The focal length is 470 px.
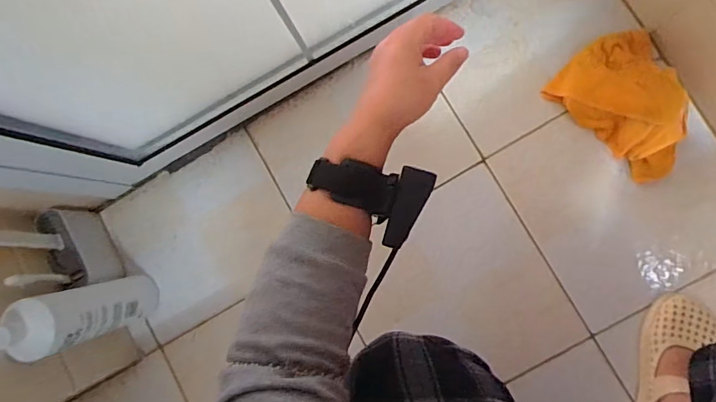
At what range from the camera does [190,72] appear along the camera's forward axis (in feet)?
2.698

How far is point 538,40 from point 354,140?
47.9cm

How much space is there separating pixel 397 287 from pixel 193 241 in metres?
0.352

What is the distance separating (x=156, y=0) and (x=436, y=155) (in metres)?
0.483

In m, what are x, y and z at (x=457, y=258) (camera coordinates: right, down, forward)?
(0.146, 0.084, 0.700)

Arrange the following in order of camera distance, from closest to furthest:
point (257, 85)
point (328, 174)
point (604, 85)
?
point (328, 174), point (604, 85), point (257, 85)

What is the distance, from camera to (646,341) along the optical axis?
0.656 metres

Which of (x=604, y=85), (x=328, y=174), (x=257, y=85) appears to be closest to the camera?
(x=328, y=174)

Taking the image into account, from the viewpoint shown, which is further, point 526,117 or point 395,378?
point 526,117

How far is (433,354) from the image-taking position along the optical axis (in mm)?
418

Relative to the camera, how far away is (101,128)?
65.1 centimetres

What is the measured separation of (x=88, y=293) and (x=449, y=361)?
1.688 ft

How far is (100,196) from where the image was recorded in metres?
0.875

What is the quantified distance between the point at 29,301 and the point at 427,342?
0.508 metres

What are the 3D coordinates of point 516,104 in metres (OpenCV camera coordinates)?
(0.238, -0.145, 0.704)

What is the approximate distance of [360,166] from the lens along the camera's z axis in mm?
375

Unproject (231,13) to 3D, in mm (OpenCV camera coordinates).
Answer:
(-233, -344, 854)

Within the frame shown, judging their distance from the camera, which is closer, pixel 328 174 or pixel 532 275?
pixel 328 174

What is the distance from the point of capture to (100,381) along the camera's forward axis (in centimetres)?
77.3

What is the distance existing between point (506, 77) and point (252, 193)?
1.416 feet

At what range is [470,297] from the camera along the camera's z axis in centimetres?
70.2

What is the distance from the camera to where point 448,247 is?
2.284ft

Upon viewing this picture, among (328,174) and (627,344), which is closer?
(328,174)
